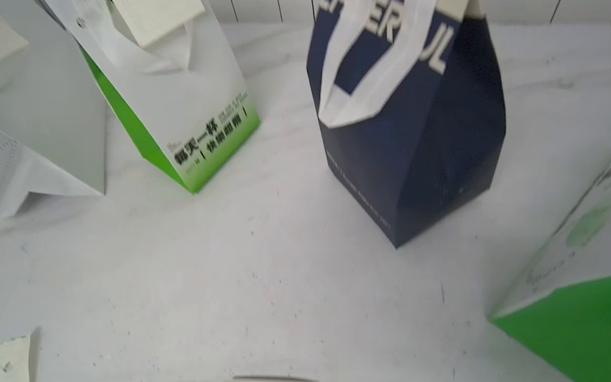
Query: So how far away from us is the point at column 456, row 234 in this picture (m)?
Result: 0.328 m.
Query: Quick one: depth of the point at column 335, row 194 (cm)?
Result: 37.2 cm.
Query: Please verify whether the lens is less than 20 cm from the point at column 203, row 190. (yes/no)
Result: No.
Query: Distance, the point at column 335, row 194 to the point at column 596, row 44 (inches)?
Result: 12.2 in.
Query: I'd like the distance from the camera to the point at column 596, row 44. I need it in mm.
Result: 418 mm.
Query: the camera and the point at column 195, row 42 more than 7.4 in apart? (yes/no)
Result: Yes.
